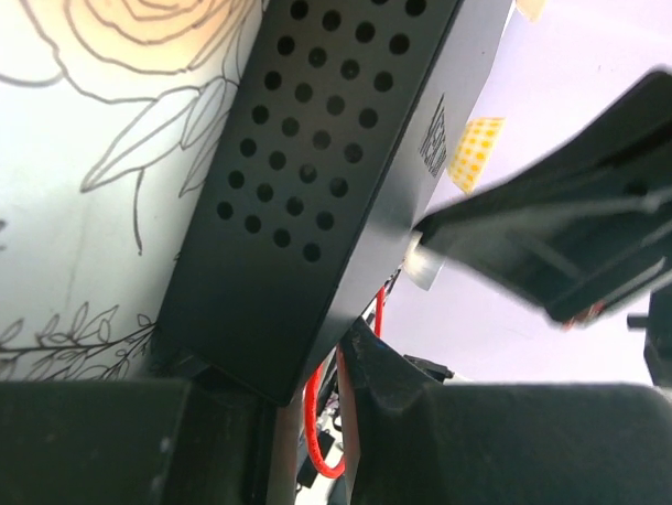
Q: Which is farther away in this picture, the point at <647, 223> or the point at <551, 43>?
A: the point at <551, 43>
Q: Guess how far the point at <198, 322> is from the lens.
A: 2.7 inches
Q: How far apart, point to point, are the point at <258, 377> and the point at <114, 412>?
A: 1.4 inches
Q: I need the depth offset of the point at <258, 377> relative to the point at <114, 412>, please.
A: 1.4 inches
